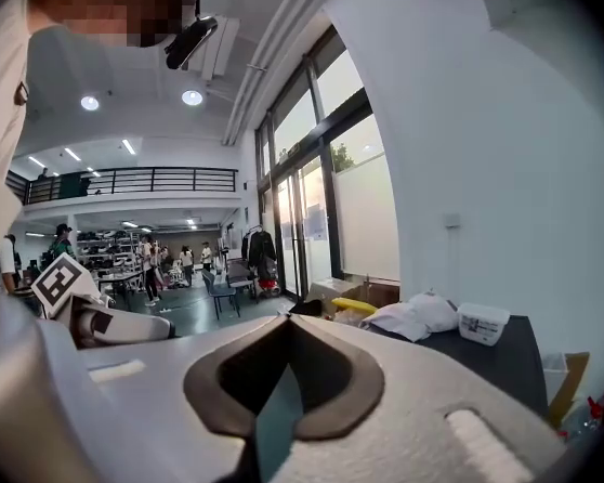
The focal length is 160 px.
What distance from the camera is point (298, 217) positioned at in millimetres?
2663

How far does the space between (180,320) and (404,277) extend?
9.912 ft

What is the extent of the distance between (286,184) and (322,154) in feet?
3.438

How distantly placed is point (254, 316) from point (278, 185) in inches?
98.54

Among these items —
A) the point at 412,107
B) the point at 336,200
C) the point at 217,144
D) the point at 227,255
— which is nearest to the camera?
the point at 412,107

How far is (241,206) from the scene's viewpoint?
460.3 cm

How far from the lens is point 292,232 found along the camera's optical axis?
2793 mm

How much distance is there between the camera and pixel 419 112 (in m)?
0.805

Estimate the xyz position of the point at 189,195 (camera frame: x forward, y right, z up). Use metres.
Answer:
(3.945, -3.175, 1.305)

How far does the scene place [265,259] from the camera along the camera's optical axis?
300.2 centimetres

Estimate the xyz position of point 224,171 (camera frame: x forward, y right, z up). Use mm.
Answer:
(4693, -2485, 2269)

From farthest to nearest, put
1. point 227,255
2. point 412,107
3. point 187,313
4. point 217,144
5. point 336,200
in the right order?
point 217,144 > point 227,255 > point 187,313 > point 336,200 > point 412,107

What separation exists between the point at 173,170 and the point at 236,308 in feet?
14.602

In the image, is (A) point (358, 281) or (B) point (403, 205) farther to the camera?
(A) point (358, 281)

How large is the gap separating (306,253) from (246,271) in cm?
139.5

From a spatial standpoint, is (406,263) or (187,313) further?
(187,313)

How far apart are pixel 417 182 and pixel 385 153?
33.5 cm

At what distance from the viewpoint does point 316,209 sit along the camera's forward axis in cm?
231.1

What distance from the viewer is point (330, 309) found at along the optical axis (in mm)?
1440

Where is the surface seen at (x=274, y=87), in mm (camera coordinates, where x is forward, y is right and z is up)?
(2716, -535, 3373)

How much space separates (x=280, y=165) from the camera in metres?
2.853

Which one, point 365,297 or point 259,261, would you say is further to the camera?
point 259,261

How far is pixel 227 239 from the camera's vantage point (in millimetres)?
4621
